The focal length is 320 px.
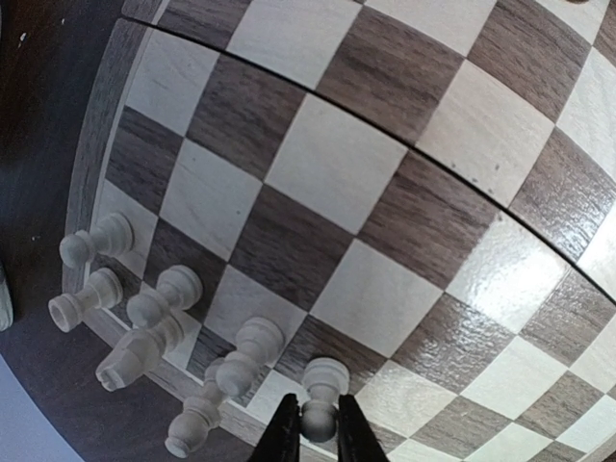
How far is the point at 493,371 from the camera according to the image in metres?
0.093

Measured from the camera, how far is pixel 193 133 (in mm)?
92

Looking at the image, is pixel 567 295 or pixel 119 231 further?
pixel 119 231

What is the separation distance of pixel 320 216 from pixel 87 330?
0.191m

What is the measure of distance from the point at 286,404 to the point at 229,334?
0.126ft

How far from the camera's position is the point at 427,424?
10.5cm

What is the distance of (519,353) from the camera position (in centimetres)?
8.9

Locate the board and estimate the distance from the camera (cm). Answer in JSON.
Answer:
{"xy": [385, 192], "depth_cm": 8.5}

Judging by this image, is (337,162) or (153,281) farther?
(153,281)

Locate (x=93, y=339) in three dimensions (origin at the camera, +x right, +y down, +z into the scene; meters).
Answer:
(-0.151, 0.066, 0.177)

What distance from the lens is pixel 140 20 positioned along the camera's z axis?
0.084 m

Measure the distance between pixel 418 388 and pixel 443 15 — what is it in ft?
0.379

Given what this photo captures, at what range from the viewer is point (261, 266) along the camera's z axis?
0.100m

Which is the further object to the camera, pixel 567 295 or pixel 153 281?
pixel 153 281

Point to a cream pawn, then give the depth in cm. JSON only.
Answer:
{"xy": [323, 380], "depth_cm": 9.7}

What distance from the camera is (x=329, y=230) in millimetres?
91

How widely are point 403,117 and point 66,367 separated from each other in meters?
0.299

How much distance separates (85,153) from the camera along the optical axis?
10.5 centimetres

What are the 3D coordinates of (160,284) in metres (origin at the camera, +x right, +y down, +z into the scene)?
(-0.053, 0.015, 0.099)
